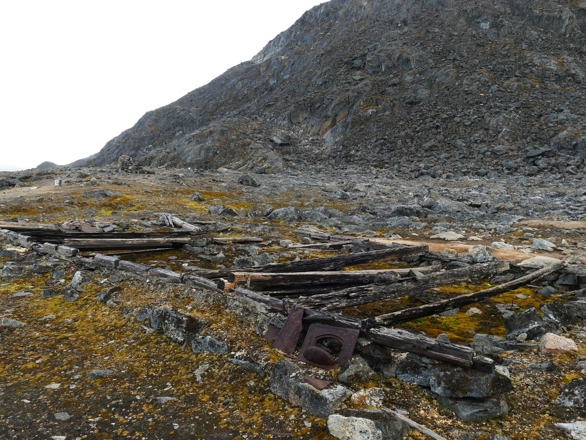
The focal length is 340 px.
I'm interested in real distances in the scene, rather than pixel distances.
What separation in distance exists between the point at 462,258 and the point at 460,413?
5333 millimetres

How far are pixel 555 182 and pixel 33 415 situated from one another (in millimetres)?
27915

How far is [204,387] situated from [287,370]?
828 millimetres

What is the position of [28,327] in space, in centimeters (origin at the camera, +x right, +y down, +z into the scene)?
(-341, 138, 433)

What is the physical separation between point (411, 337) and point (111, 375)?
9.80ft

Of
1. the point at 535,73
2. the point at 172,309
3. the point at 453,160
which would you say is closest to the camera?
the point at 172,309

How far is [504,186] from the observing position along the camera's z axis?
21758 mm

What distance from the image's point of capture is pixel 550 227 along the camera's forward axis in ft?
36.9

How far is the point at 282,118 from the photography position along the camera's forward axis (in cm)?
5166

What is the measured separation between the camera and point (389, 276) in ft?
18.6

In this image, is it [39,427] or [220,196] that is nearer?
[39,427]

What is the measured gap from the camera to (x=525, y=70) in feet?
133

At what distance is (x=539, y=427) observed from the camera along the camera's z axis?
250cm

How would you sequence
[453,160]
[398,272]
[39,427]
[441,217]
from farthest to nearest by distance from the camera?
[453,160] > [441,217] > [398,272] > [39,427]

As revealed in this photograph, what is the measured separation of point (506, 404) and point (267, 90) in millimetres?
65305

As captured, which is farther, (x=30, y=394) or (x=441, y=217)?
(x=441, y=217)

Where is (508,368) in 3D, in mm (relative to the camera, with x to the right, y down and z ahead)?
(2079, 1434, 3239)

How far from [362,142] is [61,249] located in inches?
1490

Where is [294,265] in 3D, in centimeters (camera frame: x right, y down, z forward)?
(3, 85, 622)

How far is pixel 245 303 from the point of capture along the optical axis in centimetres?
444

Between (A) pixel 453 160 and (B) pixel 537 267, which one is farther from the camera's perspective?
(A) pixel 453 160

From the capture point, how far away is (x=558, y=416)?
8.55 ft

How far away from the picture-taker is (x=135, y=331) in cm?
429
